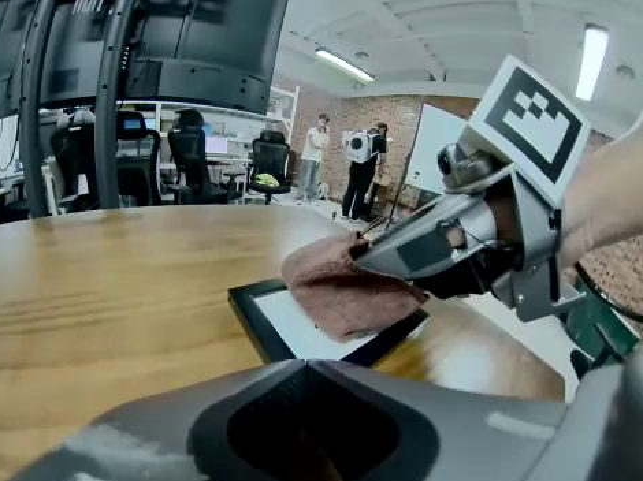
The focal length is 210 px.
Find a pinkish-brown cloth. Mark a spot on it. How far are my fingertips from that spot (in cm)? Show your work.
Where the fingertips would meet: pixel (310, 350), depth ≈ 11.0 cm
Pinkish-brown cloth: pixel (349, 299), depth ≈ 14.4 cm
Forward = object depth - fingertip depth = 14.4 - 11.0 = 3.4 cm
Right of the fingertips ≈ 3.0 cm
Down from the fingertips ≈ -2.2 cm
Distance = sqrt(forward^2 + right^2 + down^2) = sqrt(3.4^2 + 3.0^2 + (-2.2)^2) = 5.0 cm
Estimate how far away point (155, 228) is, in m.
0.28
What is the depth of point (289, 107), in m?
2.95
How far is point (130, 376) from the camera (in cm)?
9.3
